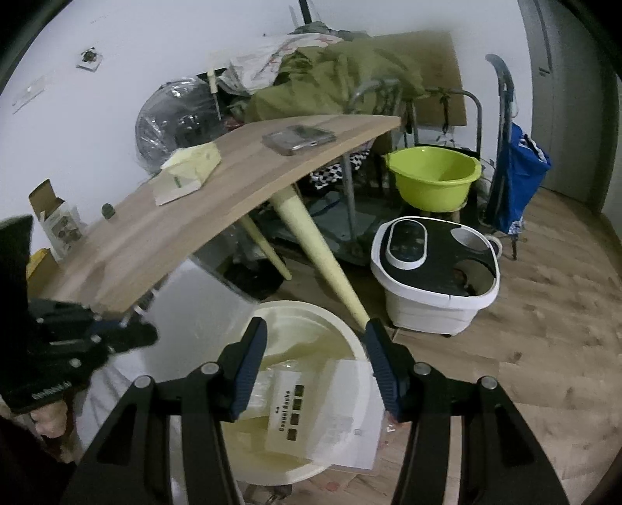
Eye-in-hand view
Calculate the distance from the bucket near x=311, y=315 to point x=511, y=268. Answer in a sentence.
Answer:
The bucket near x=311, y=315 and point x=511, y=268 are 110.8 cm apart.
How far away does the pale yellow tissue pack near x=187, y=175 sit from the point where this was shot? Answer in a sentence.
Answer:
Seen from the camera, the pale yellow tissue pack near x=187, y=175 lies at a depth of 28.8 cm.
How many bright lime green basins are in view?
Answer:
There is one lime green basin.
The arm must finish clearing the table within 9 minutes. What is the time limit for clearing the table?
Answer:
9 minutes
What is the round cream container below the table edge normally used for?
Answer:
Holding rubbish
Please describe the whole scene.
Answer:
A room with a wood-look floor has a light wooden table with angled legs, holding a pale yellow pack and a flat dark object. A cream bin sits below it, and a green basin, a white and black tub and a blue bag are farther back. Black gripper jaws show at the bottom, and fabric is piled up by the white wall.
